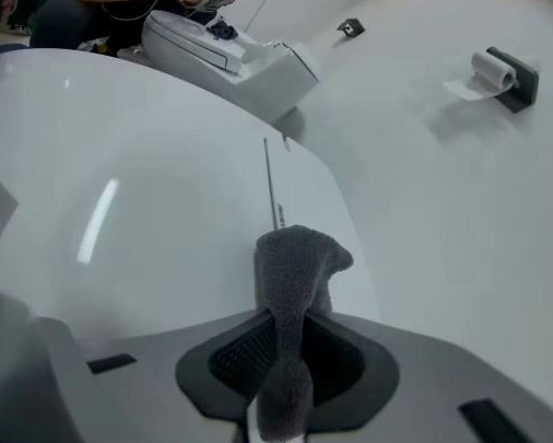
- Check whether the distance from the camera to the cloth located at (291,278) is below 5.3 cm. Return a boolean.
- False
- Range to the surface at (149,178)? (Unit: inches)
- 4.2 in or so.
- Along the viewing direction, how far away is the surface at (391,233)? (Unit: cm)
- The camera is 32.5 cm from the surface at (391,233).
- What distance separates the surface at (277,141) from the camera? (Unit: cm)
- 24.8 cm from the camera.
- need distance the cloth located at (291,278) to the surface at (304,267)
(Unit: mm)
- About 11 mm.
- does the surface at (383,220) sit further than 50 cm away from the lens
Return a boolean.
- False
